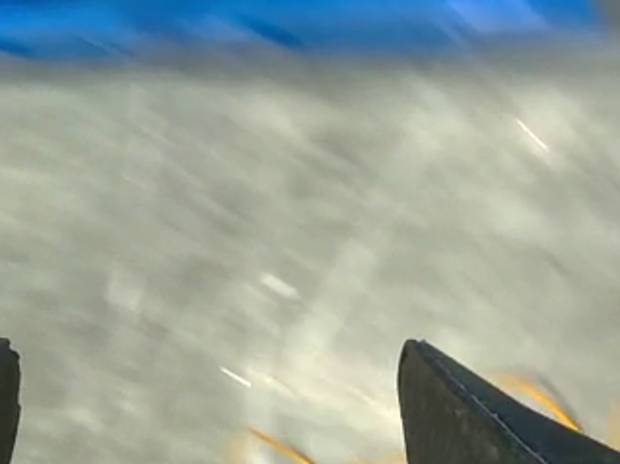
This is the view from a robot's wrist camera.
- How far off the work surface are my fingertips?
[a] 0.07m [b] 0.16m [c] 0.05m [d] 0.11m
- b
